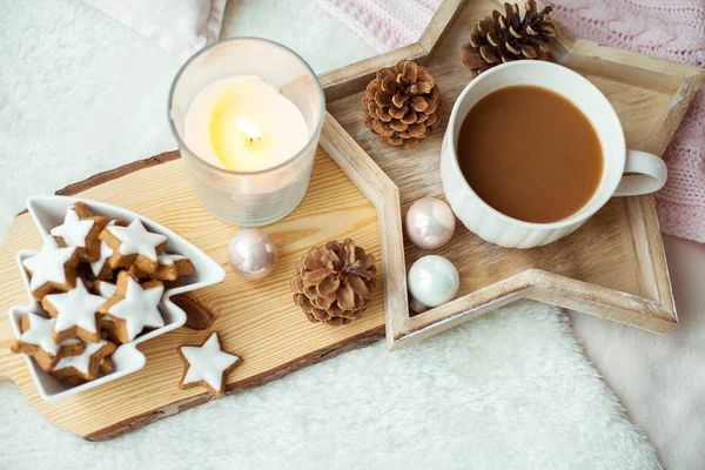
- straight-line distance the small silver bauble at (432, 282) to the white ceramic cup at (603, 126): 127mm.
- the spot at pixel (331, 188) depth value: 610mm.
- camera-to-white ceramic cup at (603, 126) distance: 573mm.
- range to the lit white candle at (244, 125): 577mm.
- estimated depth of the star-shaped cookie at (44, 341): 529mm.
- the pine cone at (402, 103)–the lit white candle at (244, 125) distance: 88mm.
